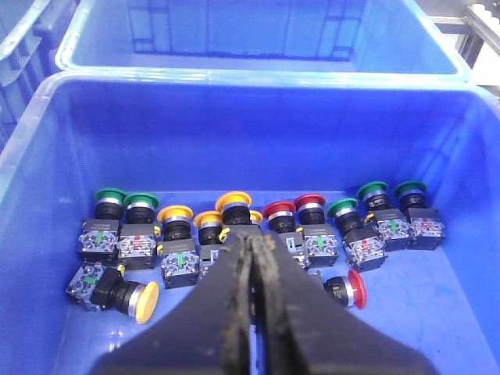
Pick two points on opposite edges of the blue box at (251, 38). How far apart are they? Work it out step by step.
Physical span ≈ 42.0 cm
Opposite edges: (65, 38), (441, 40)
Apparent span = √((441 − 65)² + (40 − 38)²) = 376 px
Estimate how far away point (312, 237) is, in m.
0.408
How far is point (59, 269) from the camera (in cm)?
34.0
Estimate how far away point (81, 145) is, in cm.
38.4
